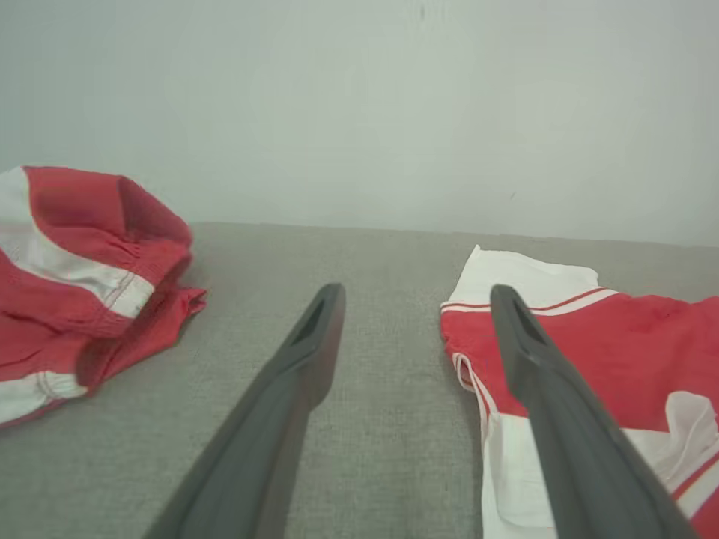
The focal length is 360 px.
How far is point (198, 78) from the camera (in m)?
0.495
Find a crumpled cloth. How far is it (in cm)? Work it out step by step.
Position in the image: (51, 300)
Edge pixels: (2, 172), (75, 397)
Apparent span = sqrt((75 - 2)**2 + (397 - 172)**2) = 237 px
Actual span ~ 13.1 cm
Distance from the camera = focal length * actual span / apparent span = 360 * 13.1 / 237 = 19.9 cm
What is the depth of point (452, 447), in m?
0.199
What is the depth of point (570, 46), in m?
0.517
